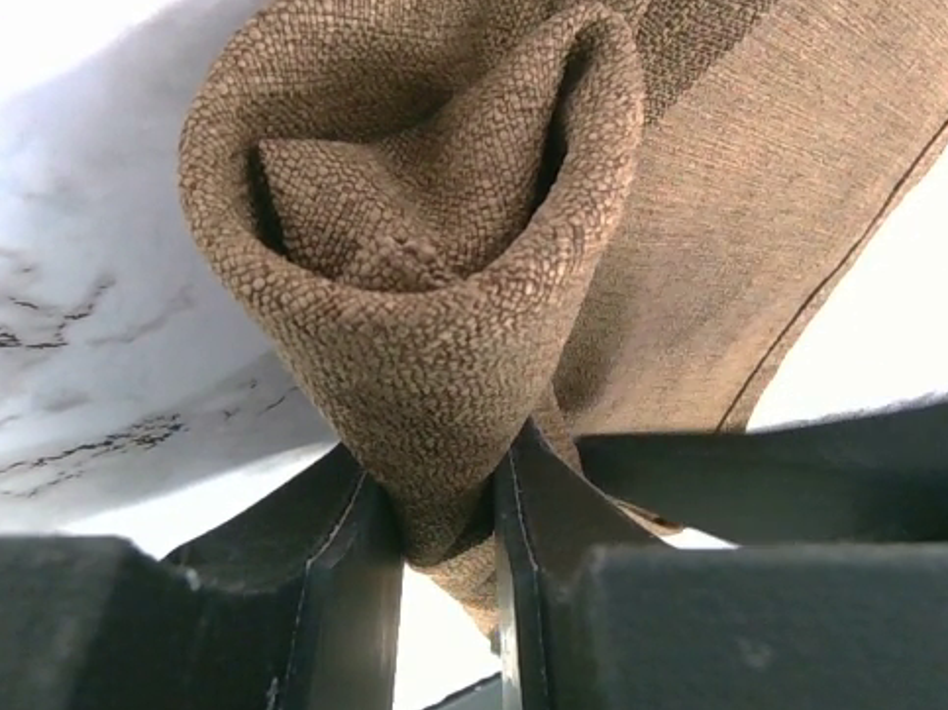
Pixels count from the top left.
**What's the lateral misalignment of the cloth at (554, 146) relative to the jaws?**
1.5 cm right or so.

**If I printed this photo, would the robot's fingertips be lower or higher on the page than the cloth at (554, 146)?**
The robot's fingertips are lower in the photo.

